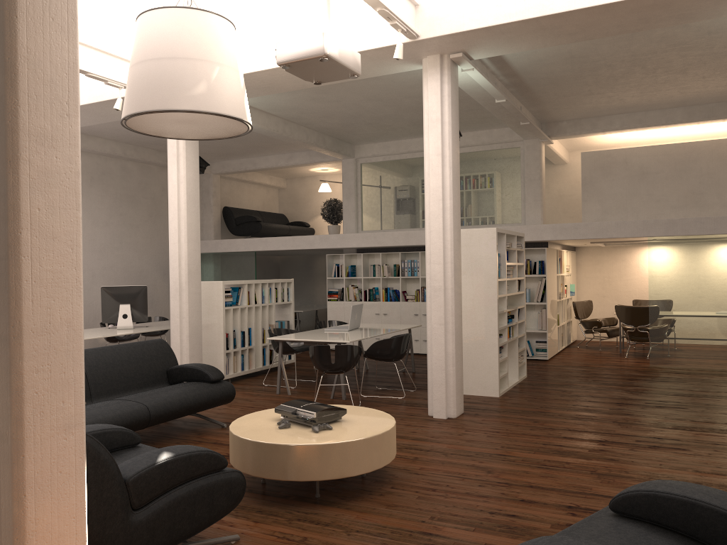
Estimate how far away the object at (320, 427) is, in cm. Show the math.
Edge pixels: (311, 430), (331, 426)
Real span ≈ 18.8 cm
Apparent span = sqrt((331 - 311)^2 + (430 - 426)^2) = 20 px
Focal length ≈ 630 px
Depth = focal length * real span / apparent span = 630 * 18.8 / 20 = 592.2 cm
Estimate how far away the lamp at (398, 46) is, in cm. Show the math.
Edge pixels: (399, 32), (397, 60)
Real span ≈ 34.4 cm
Apparent span = sqrt((399 - 397)^2 + (60 - 32)^2) = 28 px
Depth = focal length * real span / apparent span = 630 * 34.4 / 28 = 774.0 cm
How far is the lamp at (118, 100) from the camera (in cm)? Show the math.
Edge pixels: (124, 88), (116, 109)
Real span ≈ 35.3 cm
Apparent span = sqrt((124 - 116)^2 + (109 - 88)^2) = 22 px
Depth = focal length * real span / apparent span = 630 * 35.3 / 22 = 1010.9 cm
